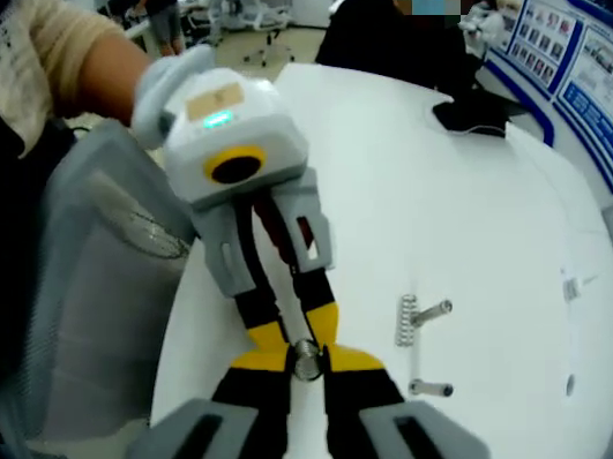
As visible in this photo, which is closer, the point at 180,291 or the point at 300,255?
the point at 300,255

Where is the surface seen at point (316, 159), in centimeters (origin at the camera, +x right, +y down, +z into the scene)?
(1.4, -9.6, 32.3)

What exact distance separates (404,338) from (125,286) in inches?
11.76

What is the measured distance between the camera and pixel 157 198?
21.7 centimetres

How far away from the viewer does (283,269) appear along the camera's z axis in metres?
0.24

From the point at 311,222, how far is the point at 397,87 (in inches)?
20.31

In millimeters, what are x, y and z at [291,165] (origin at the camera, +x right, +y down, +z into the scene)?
(-8, -35, 128)

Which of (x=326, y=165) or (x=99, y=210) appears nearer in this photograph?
(x=99, y=210)

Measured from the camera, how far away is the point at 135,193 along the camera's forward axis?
0.661ft

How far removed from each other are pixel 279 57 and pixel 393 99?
2.59m

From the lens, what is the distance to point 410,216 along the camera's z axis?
283 mm

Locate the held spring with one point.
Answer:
(305,360)

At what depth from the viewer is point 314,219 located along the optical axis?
0.15 meters

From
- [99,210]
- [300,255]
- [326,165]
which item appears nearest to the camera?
[300,255]

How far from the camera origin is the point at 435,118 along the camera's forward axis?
418 mm

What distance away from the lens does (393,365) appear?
195 mm

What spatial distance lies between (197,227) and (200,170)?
0.188ft

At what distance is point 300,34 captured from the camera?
117.64 inches
